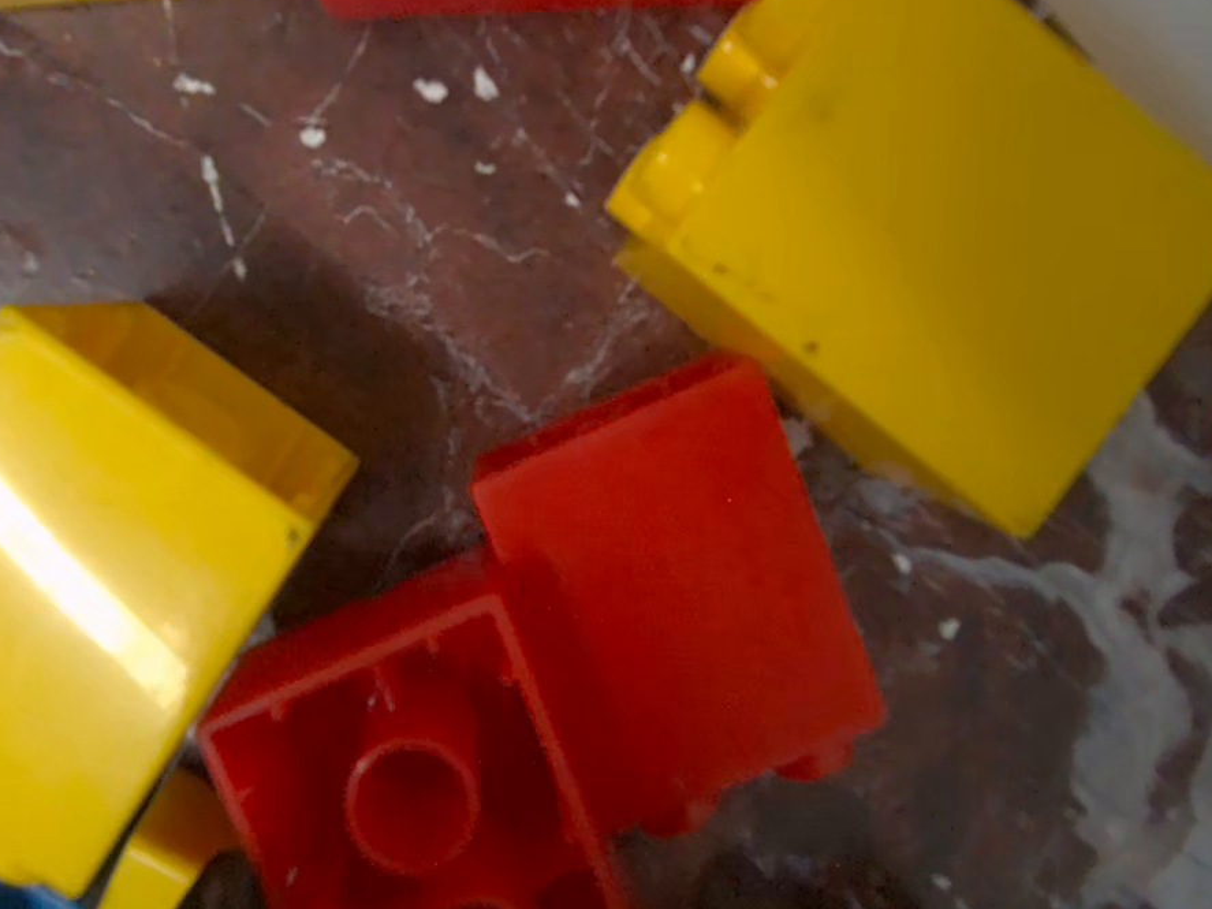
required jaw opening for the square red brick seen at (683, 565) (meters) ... 0.03
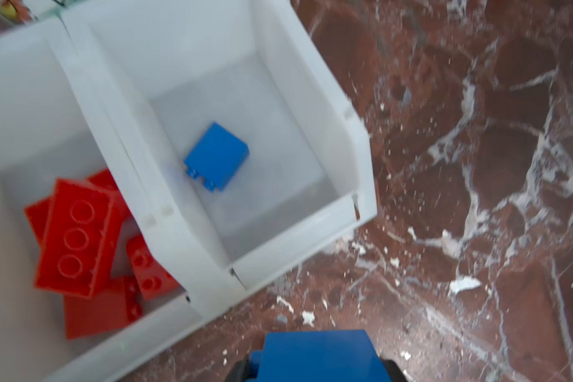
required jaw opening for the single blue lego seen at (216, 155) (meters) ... 0.04
